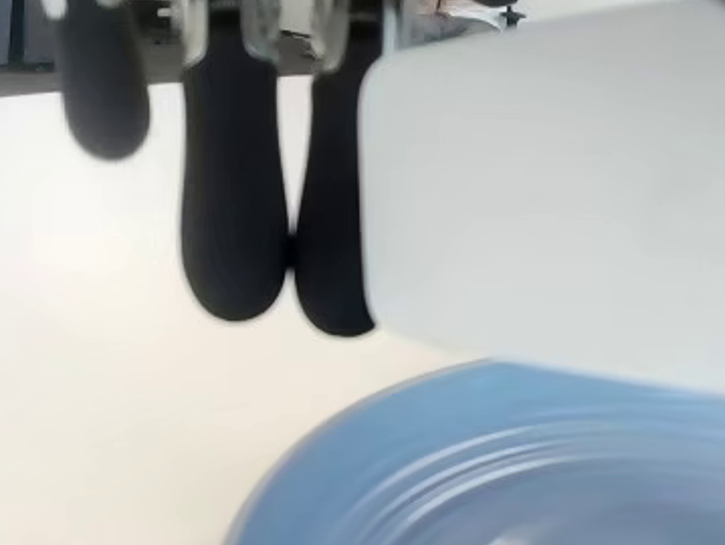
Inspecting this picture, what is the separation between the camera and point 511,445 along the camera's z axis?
0.536 ft

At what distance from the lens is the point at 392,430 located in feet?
0.494

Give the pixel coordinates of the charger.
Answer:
(669, 202)

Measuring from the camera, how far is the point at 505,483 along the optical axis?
6.21 inches

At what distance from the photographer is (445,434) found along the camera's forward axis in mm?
157

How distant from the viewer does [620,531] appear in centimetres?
15.3

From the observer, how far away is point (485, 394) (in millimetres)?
164

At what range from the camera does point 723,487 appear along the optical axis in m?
0.164
